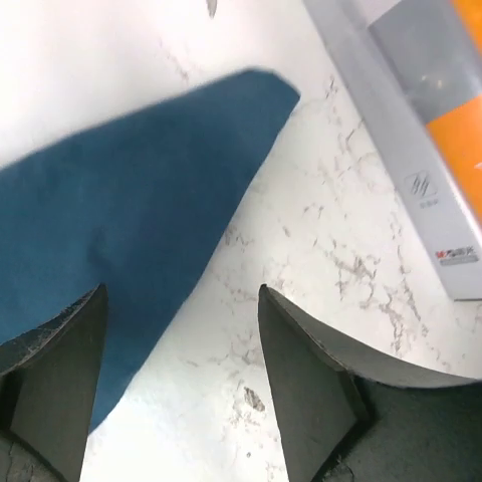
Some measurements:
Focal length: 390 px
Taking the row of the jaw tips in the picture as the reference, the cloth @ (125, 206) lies above it.
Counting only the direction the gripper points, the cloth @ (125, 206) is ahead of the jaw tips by 0.041 meters.
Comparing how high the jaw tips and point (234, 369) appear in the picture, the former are higher.
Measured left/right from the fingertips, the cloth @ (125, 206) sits 0.024 meters left.
